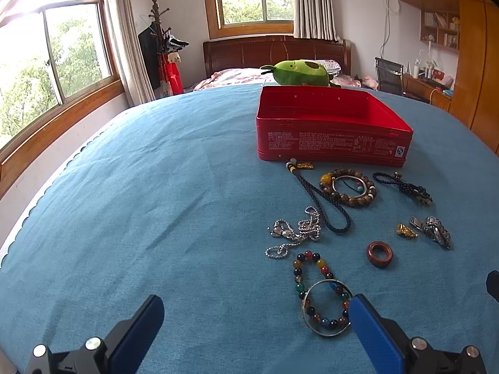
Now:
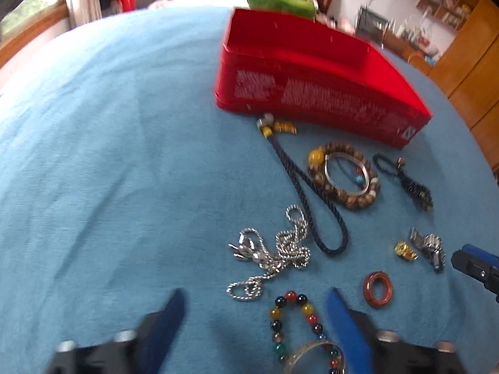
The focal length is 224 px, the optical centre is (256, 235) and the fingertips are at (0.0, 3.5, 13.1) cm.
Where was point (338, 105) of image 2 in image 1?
[338, 143]
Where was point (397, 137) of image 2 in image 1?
[392, 157]
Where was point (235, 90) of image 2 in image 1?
[269, 146]
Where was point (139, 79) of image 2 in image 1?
[205, 143]
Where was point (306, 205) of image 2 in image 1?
[319, 206]
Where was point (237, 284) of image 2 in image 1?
[272, 248]
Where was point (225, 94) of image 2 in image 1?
[263, 149]
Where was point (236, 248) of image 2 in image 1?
[272, 230]
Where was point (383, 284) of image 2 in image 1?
[383, 250]
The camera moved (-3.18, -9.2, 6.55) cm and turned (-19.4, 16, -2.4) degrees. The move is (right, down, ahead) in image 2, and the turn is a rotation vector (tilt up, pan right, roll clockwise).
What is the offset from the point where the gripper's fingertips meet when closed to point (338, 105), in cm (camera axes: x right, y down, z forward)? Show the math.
Match in image 1: (338, 143)
Lens distortion: too large to triangulate
Depth by eye ≈ 17.9 cm
Right of the camera ≈ 7.9 cm
Down from the camera ≈ -12.6 cm
From the fingertips = (right, down, depth) - fingertips = (7.9, -12.6, 17.9) - (0.0, 3.5, 13.1) = (7.9, -16.1, 4.8) cm
Is that point where the fingertips would close? no
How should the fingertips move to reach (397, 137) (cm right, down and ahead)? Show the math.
Match in image 1: (392, 157)
Lens distortion: noticeable, but triangulation still works here
Corrected for the turn = (392, 157) rotated by (19.4, -16, 2.4) degrees = (338, 80)
Parallax in x = 338 - 397 = -59 px
Pixels from centre = 338 - 256 = 82 px
Depth = (focal length * move right - pixels from centre * move ahead) / parallax = (224 * (-3.18) - 82 * 6.55) / (-59) = (-712.32 - 537.1) / (-59) = -1249.42 / (-59) = 21.2 cm
Right of the camera ≈ 16.9 cm
Down from the camera ≈ -11.9 cm
From the fingertips = (right, down, depth) - fingertips = (16.9, -11.9, 21.2) - (0.0, 3.5, 13.1) = (16.9, -15.4, 8.1) cm
Is that point where the fingertips would close? no
